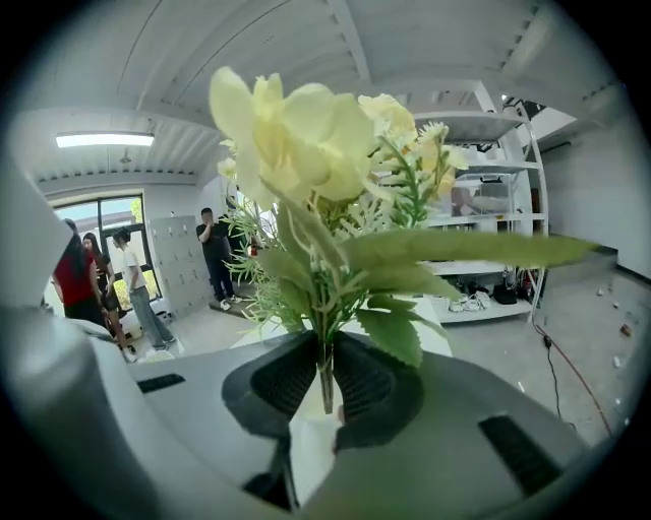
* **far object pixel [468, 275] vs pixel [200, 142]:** pixel [200, 142]
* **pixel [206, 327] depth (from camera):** 6.0 feet
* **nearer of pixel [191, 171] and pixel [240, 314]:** pixel [240, 314]
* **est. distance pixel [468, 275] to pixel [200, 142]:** 13.6 feet
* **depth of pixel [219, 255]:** 6.8 feet
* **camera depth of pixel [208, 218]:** 6.2 feet
